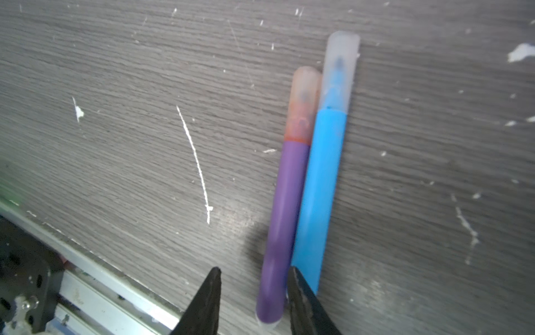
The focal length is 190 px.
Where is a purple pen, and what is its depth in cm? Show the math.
Location: (307, 77)
Edges: (274, 196), (301, 200)
Size in pixels = sqrt((301 - 274)^2 + (200 - 196)^2) = 27 px
True size ≈ 1.4 cm
Distance = focal length * true size / size in pixels = 190 * 1.4 / 27 = 9.9 cm
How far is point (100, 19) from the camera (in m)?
0.146
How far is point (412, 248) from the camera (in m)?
0.093
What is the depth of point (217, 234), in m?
0.122
